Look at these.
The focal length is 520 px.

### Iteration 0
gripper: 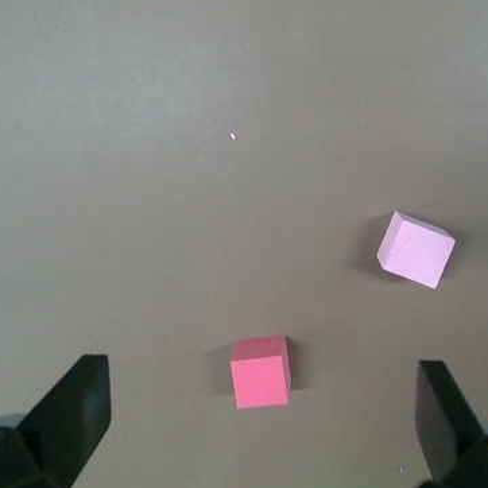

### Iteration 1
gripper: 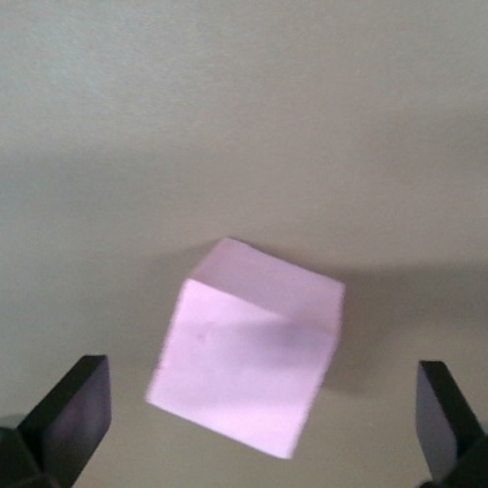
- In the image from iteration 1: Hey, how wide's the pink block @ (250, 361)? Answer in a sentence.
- It's about 63 mm across.
